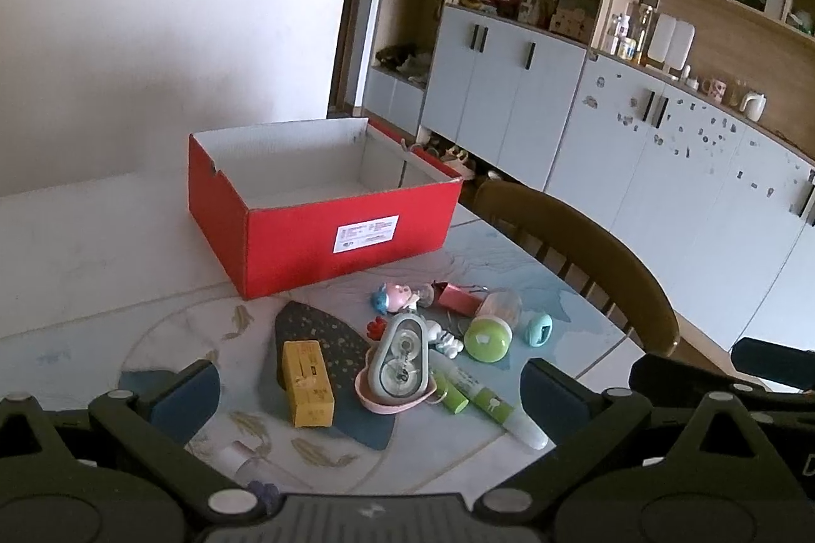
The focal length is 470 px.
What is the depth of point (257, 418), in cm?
36.3
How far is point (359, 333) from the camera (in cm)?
47.0
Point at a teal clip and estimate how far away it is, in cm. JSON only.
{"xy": [539, 330], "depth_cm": 47.8}
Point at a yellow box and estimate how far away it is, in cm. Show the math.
Location: (307, 384)
Edges: (285, 390), (328, 378)
Size in the image = √((328 − 285)² + (390 − 378)²) = 45 px
Actual size ≈ 3.7 cm
Depth = focal length × actual size / size in the image = 470 × 3.7 / 45 = 38.6 cm
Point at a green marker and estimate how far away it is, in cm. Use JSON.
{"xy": [492, 408], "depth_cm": 39.3}
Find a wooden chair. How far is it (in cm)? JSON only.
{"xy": [582, 249], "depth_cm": 72.2}
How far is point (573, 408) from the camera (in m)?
0.101
